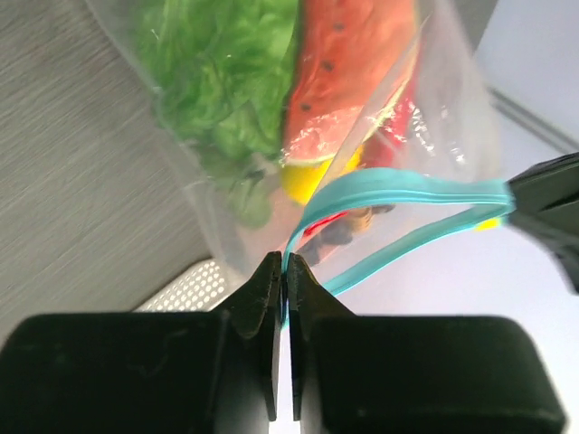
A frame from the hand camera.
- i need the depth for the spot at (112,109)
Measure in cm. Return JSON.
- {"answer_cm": 27.7}
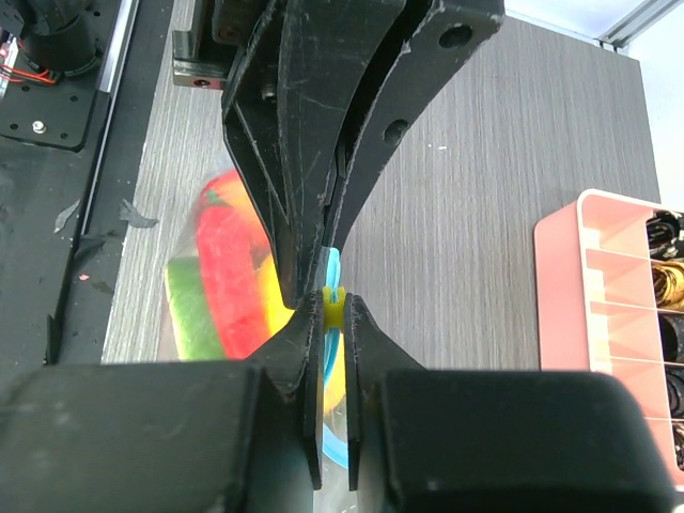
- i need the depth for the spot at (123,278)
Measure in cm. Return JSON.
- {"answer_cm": 38.0}
